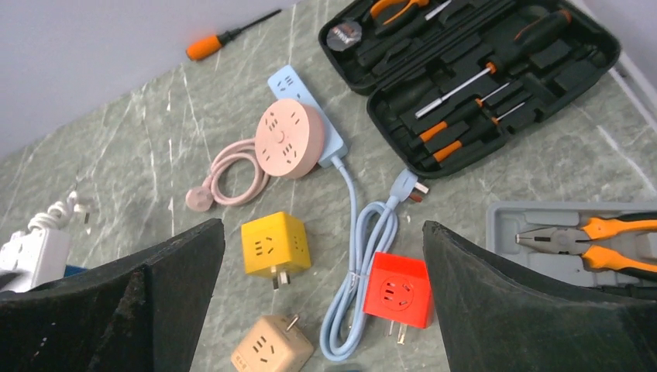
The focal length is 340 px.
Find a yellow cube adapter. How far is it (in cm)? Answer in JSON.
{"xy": [274, 242], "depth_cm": 37.3}
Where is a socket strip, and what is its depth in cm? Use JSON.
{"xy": [286, 84], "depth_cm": 48.8}
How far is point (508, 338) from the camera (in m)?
0.073
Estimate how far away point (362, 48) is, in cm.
47.0
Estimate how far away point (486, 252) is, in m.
0.102
